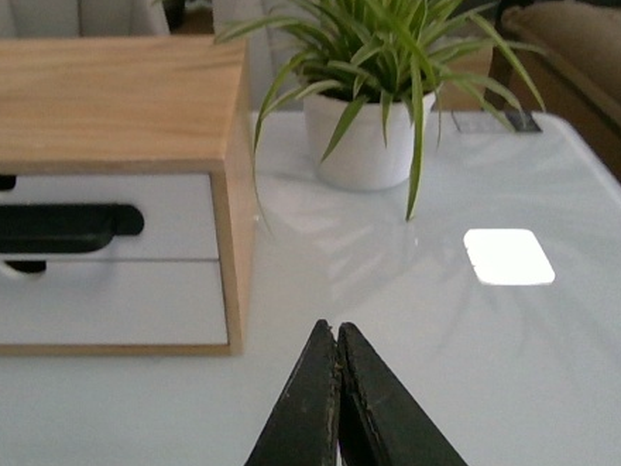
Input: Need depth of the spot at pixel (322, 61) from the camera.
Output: 64.8 cm
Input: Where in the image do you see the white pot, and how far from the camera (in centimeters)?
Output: (369, 146), 68.7 cm
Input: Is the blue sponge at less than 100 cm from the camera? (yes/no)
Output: not in view
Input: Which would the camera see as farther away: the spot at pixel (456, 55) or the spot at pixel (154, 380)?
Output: the spot at pixel (456, 55)
